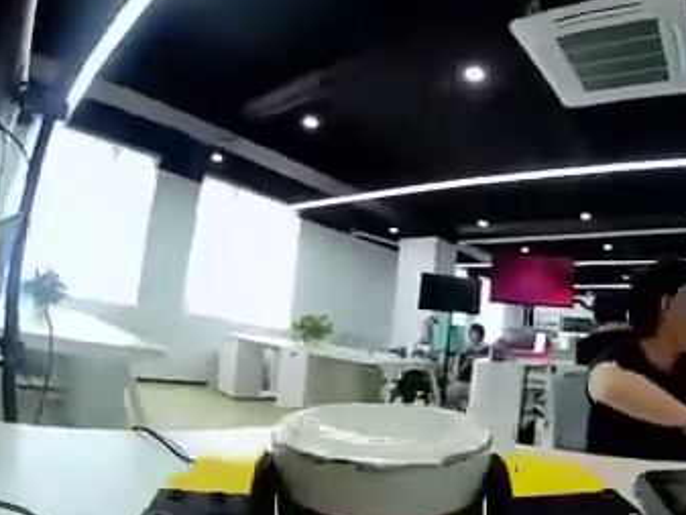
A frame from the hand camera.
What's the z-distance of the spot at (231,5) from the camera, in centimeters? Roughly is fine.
253
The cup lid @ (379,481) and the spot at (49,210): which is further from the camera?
spot at (49,210)
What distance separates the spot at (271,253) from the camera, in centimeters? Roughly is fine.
590
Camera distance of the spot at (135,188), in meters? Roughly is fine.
4.51
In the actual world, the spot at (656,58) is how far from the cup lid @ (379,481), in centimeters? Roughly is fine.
275
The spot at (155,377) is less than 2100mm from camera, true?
no
